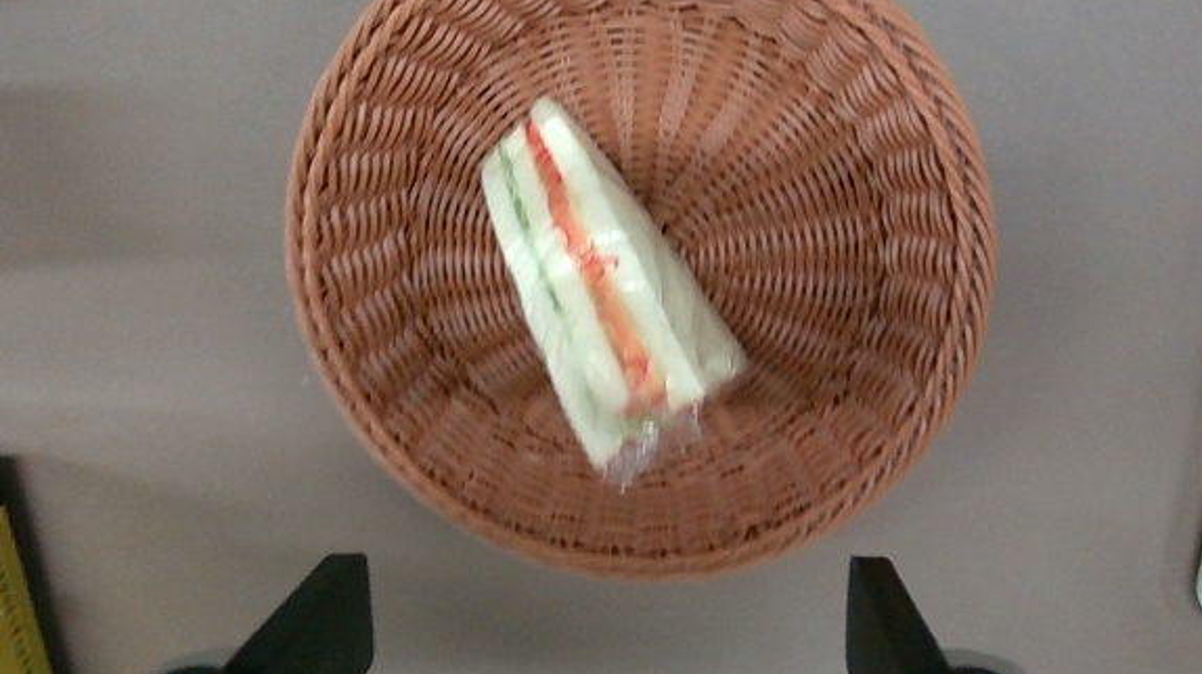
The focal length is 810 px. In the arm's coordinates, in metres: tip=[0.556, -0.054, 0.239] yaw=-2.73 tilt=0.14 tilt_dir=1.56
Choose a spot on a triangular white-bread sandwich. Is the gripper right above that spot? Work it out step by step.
Triangular white-bread sandwich: at (635, 344)
Going straight down, the gripper lands at: (657, 363)
Offset right in the image ≈ -0.008 m
Offset up in the image ≈ 0.005 m
Image right, in the arm's axes = (cos(yaw), sin(yaw)) = (cos(-2.73), sin(-2.73)) = (-0.916, -0.400)
Image up, in the arm's axes = (-sin(yaw), cos(yaw)) = (0.400, -0.916)
Move = offset right * image right + offset up * image up = -0.008 * (-0.916, -0.400) + 0.005 * (0.400, -0.916) = (0.009, -0.001) m
Target = tip + move = (0.556, -0.054) + (0.009, -0.001) = (0.565, -0.055) m
Distance to move = sqrt(0.009^2 + (-0.001)^2) = 0.009 m
Lined up (within 0.02 m)? 0.009 < 0.02, so yes
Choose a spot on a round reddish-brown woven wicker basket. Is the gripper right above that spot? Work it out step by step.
Round reddish-brown woven wicker basket: at (780, 114)
Going straight down, the gripper lands at: (657, 363)
Offset right in the image ≈ 0.046 m
Offset up in the image ≈ 0.076 m
Image right, in the arm's axes = (cos(yaw), sin(yaw)) = (cos(-2.73), sin(-2.73)) = (-0.916, -0.400)
Image up, in the arm's axes = (-sin(yaw), cos(yaw)) = (0.400, -0.916)
Move = offset right * image right + offset up * image up = 0.046 * (-0.916, -0.400) + 0.076 * (0.400, -0.916) = (-0.012, -0.088) m
Target = tip + move = (0.556, -0.054) + (-0.012, -0.088) = (0.544, -0.142) m
Distance to move = sqrt((-0.012)^2 + (-0.088)^2) = 0.089 m
Lined up (within 0.02 m)? 0.089 >= 0.02, so no
